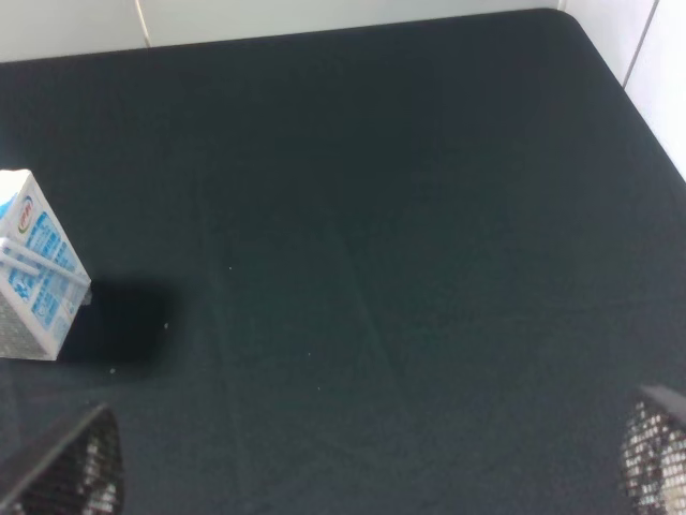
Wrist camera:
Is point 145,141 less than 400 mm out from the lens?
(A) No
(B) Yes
A
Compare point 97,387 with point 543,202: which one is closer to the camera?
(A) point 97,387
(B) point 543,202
A
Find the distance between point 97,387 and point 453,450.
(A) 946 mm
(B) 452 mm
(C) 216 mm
C
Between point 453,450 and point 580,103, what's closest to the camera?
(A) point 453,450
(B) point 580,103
A
